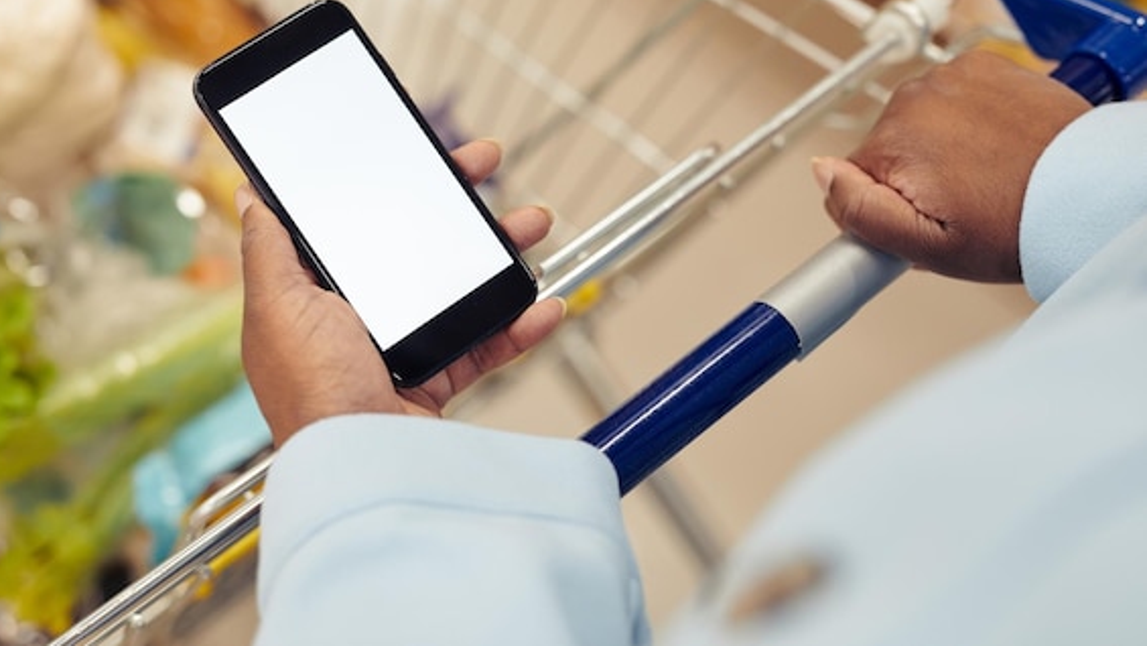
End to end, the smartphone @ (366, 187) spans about 14 centimetres.
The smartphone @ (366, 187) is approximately 7 centimetres in width.
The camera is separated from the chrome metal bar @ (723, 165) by 66 centimetres.
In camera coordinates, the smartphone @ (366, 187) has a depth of 64 centimetres.
